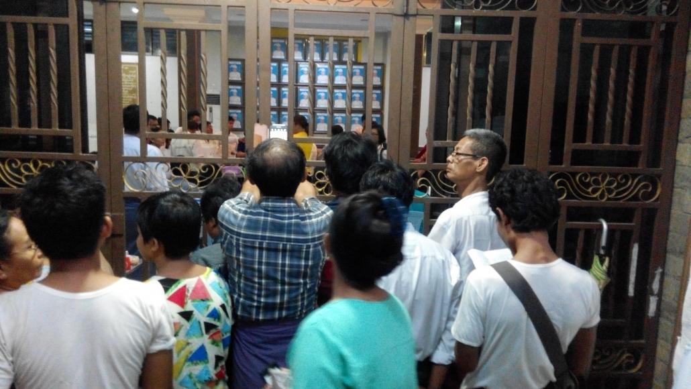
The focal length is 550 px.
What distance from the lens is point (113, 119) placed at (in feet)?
8.38

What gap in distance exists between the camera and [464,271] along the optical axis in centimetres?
211

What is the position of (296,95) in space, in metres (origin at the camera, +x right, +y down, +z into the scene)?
(-0.56, -1.12, 6.25)

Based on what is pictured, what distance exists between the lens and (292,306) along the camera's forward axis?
1.77 m

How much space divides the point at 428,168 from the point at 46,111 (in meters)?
1.86

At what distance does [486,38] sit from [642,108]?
0.96 metres

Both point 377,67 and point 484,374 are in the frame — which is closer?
point 484,374

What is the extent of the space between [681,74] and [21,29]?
3.17 metres

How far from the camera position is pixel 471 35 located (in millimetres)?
2602

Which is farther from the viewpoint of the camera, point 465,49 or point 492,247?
point 465,49

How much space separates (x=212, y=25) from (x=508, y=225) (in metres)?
1.64

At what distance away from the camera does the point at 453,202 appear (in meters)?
2.71

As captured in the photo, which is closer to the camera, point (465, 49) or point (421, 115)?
point (465, 49)

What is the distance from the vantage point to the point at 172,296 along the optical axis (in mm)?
1613

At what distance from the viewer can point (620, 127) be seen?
2.98m

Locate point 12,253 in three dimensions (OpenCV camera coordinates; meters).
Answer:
(-0.91, 0.16, 1.51)

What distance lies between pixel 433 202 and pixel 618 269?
112cm

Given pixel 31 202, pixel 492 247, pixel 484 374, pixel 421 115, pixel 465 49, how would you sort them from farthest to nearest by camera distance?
pixel 421 115 > pixel 465 49 > pixel 492 247 > pixel 484 374 > pixel 31 202

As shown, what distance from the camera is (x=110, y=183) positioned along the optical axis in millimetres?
2592

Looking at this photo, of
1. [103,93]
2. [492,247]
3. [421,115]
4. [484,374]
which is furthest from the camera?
[421,115]

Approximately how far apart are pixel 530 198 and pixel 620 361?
5.94ft

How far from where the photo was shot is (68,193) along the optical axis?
1.27m

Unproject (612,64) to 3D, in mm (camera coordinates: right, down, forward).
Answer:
(1273, -623, 2646)
